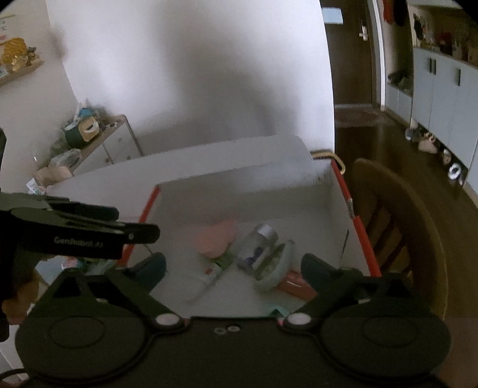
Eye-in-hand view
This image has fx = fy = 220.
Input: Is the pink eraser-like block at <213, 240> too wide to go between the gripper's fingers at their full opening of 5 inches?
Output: No.
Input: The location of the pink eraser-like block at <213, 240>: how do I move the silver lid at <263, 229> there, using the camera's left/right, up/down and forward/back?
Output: 2.9 inches to the left, 0.8 inches down and 1.0 inches forward.
